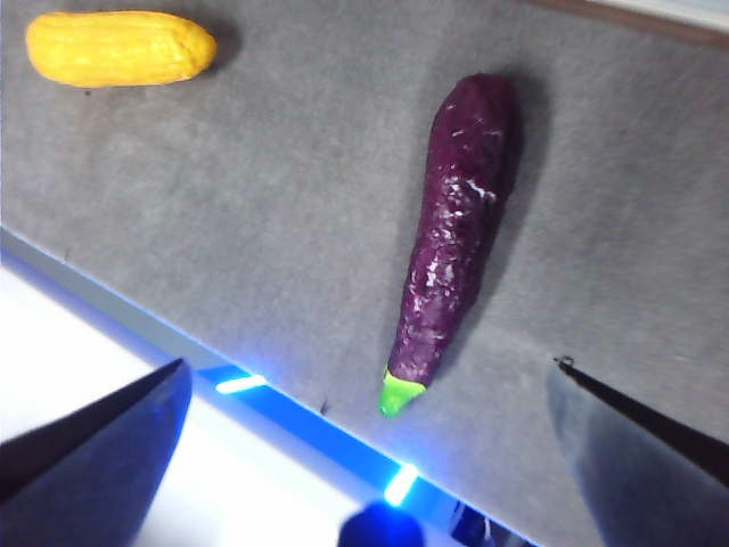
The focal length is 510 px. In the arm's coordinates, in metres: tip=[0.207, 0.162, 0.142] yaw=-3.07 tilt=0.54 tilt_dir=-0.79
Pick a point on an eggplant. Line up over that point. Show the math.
Eggplant: at (474, 147)
Spot straight below the gripper: (468, 333)
Error right in the picture ≈ 0.010 m
Error up in the picture ≈ 0.082 m
Picture right, in the arm's axes = (cos(yaw), sin(yaw)) = (cos(-3.07), sin(-3.07)) = (-0.997, -0.072)
Picture up, in the arm's axes = (-sin(yaw), cos(yaw)) = (0.072, -0.997)
Move = error right · picture right + error up · picture up = 0.010 · (-0.997, -0.072) + 0.082 · (0.072, -0.997) = (-0.004, -0.082) m
Target = tip + move = (0.207, 0.162) + (-0.004, -0.082) = (0.203, 0.080) m
Length of the move = √((-0.004)² + (-0.082)²) = 0.082 m
Lined up before the move (within 0.02 m)? 0.082 ≥ 0.02, so no
